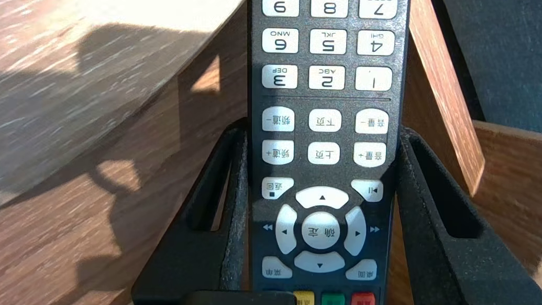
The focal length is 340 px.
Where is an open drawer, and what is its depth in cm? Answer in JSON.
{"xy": [534, 184], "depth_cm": 13.5}
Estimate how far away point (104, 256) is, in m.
0.175
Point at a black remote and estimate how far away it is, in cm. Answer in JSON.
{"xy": [325, 53], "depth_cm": 9.0}
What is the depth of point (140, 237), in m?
0.179
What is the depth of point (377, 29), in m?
0.088
